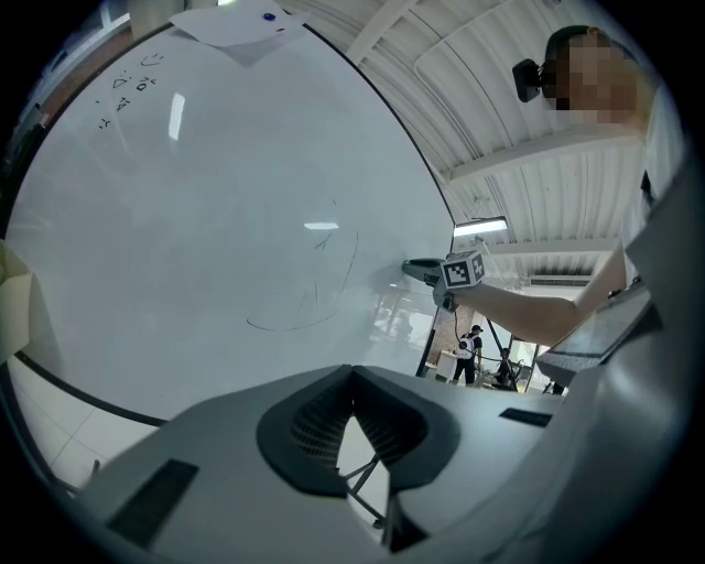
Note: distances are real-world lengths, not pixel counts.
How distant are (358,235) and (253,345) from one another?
0.29 meters

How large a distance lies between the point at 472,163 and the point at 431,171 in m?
1.54

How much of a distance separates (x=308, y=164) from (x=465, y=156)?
6.989 ft

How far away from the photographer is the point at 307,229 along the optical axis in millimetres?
274

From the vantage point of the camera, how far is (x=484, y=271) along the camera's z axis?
0.33 meters

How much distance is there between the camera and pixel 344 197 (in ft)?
1.04

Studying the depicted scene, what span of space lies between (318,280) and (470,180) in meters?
2.18

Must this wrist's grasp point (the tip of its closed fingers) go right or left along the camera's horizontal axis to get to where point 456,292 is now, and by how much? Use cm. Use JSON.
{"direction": "right", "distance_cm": 23.3}

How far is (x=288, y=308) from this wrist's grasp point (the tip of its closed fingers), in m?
0.20

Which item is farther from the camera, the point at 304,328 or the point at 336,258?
the point at 336,258

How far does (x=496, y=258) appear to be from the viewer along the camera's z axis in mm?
2783

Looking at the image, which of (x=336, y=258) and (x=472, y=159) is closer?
(x=336, y=258)

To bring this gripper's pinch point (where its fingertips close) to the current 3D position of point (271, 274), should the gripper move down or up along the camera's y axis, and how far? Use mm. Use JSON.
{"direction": "up", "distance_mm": 63}

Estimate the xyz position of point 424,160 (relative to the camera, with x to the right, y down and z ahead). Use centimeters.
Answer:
(28.6, -49.1, 55.7)

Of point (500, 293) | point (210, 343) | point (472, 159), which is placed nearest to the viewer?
point (210, 343)

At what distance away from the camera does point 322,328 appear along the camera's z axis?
31.8 cm

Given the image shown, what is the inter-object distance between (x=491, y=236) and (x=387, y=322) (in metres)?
3.10

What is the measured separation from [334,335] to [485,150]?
7.369ft

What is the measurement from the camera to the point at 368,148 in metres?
0.35

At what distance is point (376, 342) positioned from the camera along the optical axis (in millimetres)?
448

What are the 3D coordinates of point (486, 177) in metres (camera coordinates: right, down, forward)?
(1.584, -1.242, 1.487)

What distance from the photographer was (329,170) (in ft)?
0.94

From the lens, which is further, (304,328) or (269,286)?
(304,328)

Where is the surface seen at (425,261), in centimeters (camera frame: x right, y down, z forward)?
(20.8, -5.7, 46.0)

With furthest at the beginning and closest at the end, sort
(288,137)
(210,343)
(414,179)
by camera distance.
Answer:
(414,179) > (288,137) > (210,343)

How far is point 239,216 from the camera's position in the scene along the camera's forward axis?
7.82 inches

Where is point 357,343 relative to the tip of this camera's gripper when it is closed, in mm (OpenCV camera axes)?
(0, 99, 284)
